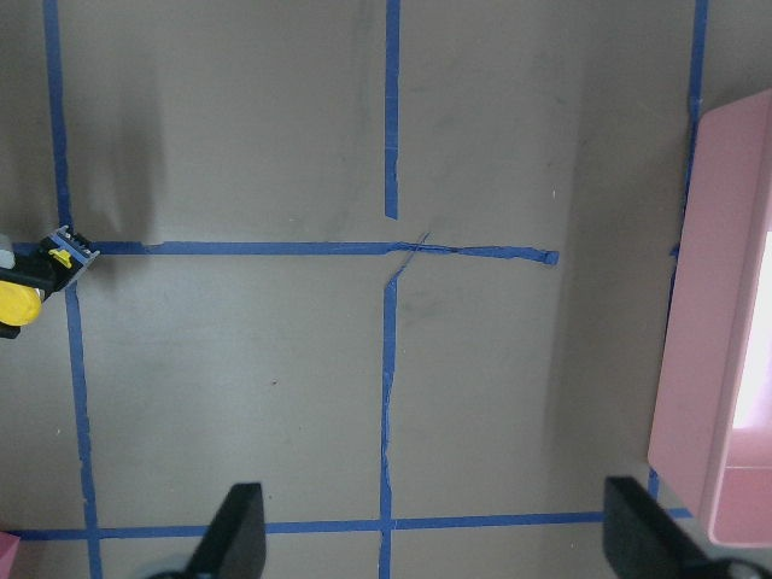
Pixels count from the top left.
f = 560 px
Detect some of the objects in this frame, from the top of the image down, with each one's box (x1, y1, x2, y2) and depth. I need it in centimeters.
blue tape: [385, 0, 400, 220]; 41.2 cm
blue tape: [43, 0, 74, 226]; 39.0 cm
blue tape: [689, 0, 709, 121]; 42.6 cm
pink plastic bin: [649, 90, 772, 546]; 39.3 cm
blue tape: [379, 233, 428, 579]; 44.1 cm
blue tape: [92, 241, 558, 265]; 42.0 cm
blue tape: [65, 285, 103, 579]; 42.6 cm
blue tape: [394, 511, 603, 531]; 49.0 cm
blue tape: [267, 520, 381, 534]; 47.4 cm
blue tape: [98, 526, 207, 539]; 46.3 cm
blue tape: [4, 530, 88, 542]; 45.5 cm
pink plastic bin: [0, 532, 19, 579]; 44.5 cm

